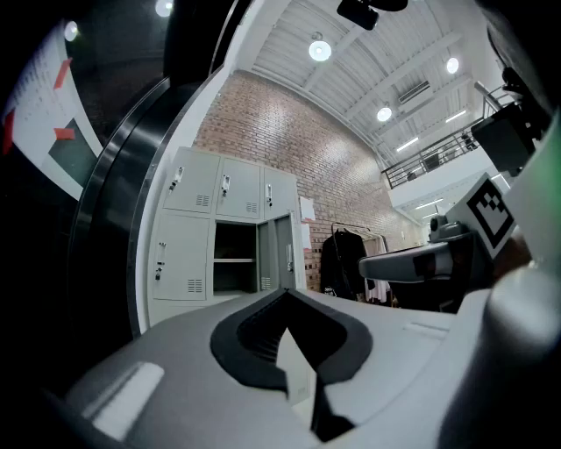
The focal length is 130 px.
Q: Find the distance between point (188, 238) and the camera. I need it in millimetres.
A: about 582 mm
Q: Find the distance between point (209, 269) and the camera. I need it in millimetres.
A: about 592 mm
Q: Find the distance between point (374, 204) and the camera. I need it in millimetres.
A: about 2734 mm
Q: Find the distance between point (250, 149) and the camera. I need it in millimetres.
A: about 1439 mm
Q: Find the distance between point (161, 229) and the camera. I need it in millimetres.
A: about 520 mm
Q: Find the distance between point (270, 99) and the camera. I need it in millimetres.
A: about 2001 mm
